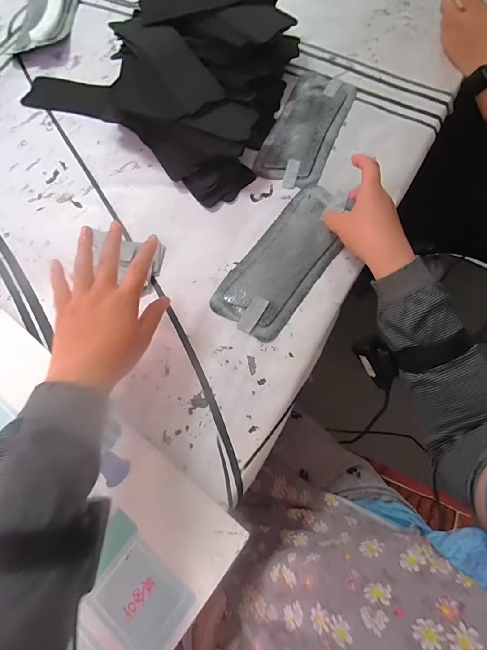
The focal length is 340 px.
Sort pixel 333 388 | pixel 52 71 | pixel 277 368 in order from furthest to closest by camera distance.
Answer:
pixel 333 388 → pixel 52 71 → pixel 277 368

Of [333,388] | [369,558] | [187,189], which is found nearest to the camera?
[369,558]

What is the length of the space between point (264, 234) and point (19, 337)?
0.34 m

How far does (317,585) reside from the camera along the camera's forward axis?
0.30 metres

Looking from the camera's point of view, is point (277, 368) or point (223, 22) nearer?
point (277, 368)

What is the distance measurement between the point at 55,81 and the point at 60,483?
66.3cm

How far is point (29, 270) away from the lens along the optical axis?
0.46 metres

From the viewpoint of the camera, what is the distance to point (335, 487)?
508 millimetres

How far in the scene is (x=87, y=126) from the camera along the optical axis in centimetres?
54.5

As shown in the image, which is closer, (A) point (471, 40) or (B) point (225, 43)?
(B) point (225, 43)

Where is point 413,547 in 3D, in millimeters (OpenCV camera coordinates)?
(141, 184, 280)

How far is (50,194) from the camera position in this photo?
499mm

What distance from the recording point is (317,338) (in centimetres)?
41.6

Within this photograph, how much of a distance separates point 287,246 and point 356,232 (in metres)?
0.10

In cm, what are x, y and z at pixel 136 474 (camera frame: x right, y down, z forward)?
(-11.7, 16.2, 36.8)

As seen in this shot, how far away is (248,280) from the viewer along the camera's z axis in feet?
1.43

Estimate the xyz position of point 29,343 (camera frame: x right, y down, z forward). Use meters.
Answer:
(-0.265, 0.022, 0.418)

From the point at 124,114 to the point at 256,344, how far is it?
372 mm

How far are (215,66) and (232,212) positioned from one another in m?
0.21

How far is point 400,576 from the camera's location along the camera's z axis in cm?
26.1

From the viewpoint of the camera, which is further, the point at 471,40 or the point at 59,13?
the point at 59,13

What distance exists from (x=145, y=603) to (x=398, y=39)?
928mm

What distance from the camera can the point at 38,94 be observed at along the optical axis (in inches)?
22.50
